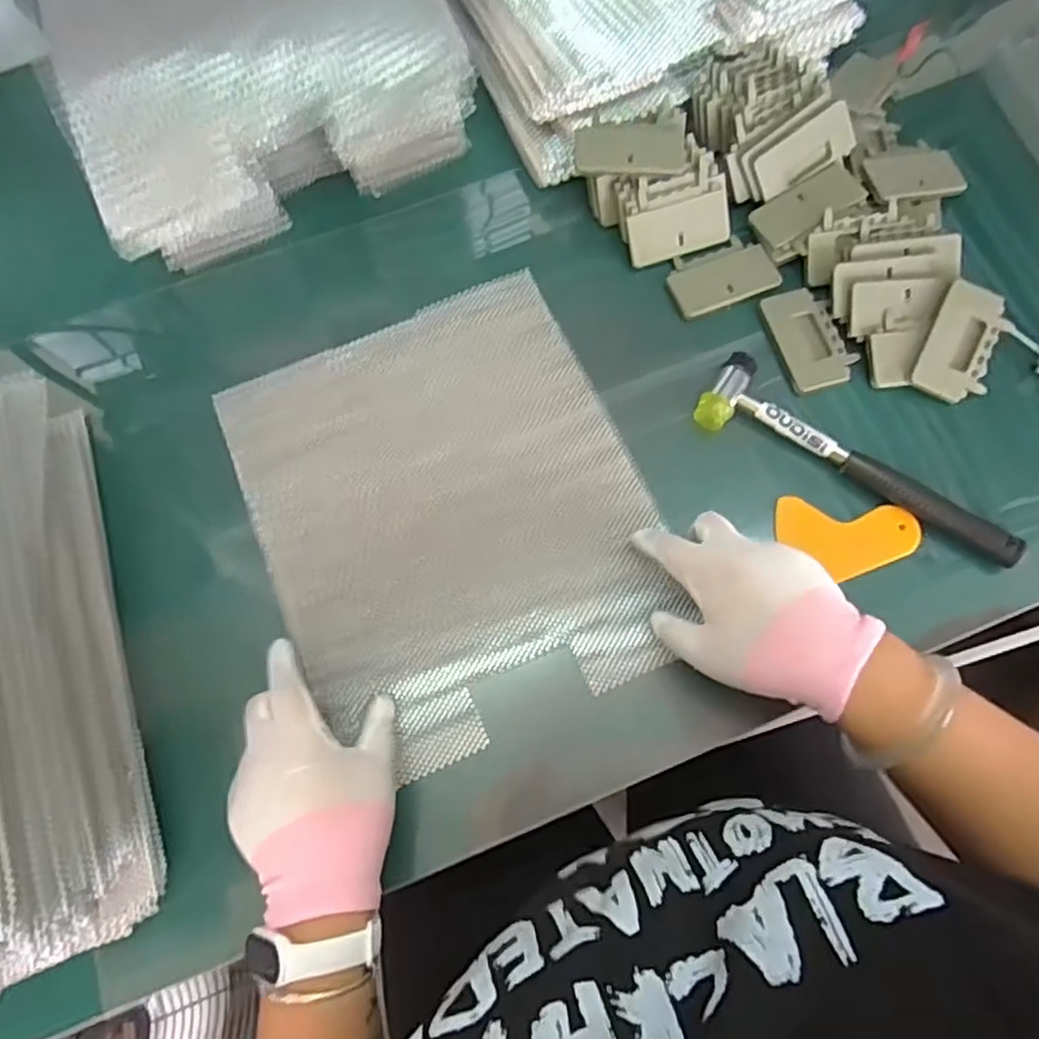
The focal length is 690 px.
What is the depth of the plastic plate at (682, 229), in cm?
56.8
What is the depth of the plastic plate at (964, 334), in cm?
52.5
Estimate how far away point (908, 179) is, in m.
0.56
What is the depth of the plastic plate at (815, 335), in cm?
55.0
